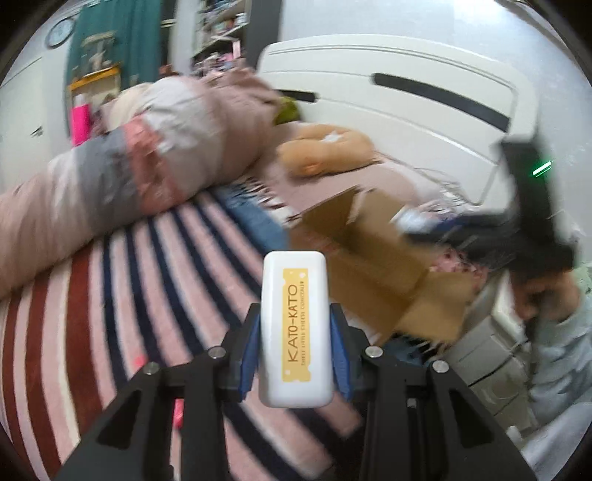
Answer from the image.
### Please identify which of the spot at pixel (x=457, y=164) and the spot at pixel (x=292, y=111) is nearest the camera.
spot at pixel (x=457, y=164)

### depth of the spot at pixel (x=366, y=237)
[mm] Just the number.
355

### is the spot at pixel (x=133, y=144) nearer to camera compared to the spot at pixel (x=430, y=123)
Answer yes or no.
Yes.

